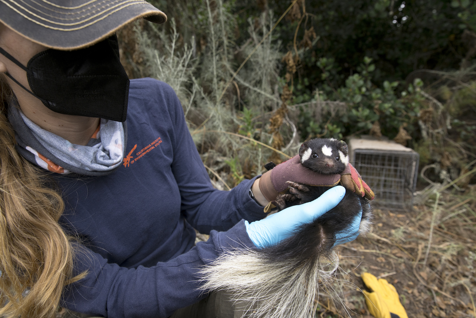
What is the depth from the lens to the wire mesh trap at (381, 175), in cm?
92.6
